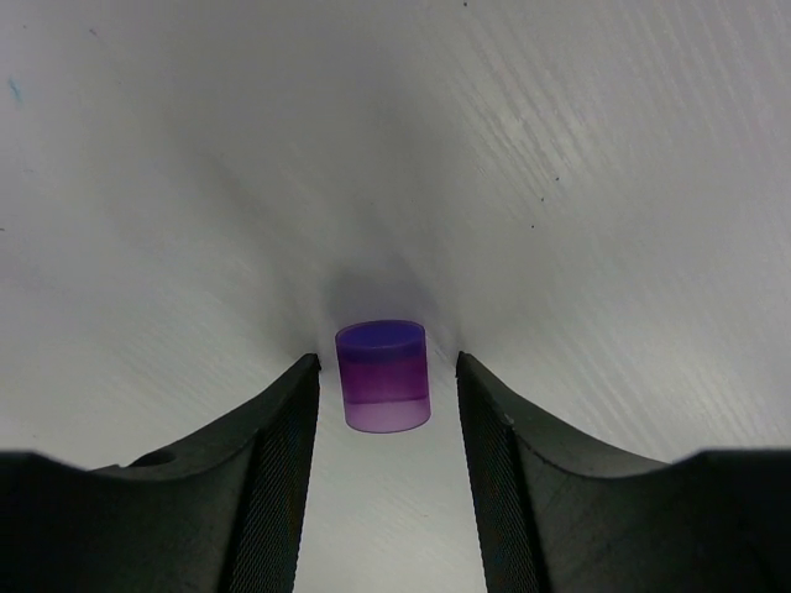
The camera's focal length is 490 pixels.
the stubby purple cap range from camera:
13.7 cm
